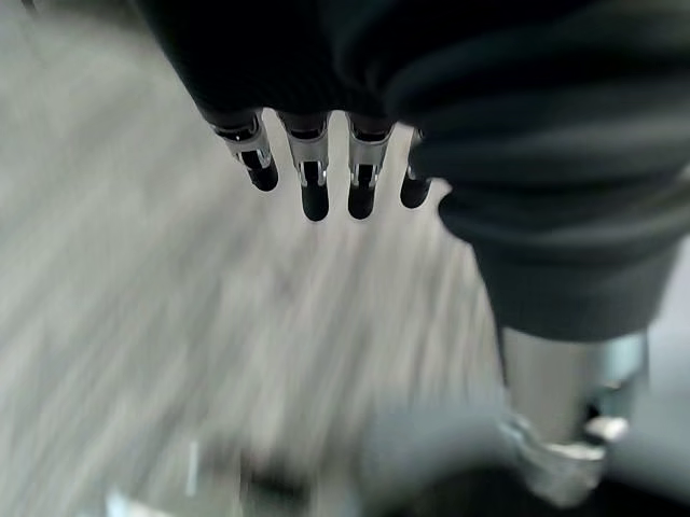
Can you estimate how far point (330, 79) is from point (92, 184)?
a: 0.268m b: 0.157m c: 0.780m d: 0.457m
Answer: c
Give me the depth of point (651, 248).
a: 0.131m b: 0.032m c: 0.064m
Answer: c
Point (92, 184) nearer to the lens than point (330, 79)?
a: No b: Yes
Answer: a
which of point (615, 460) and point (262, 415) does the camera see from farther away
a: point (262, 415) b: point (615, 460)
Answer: a
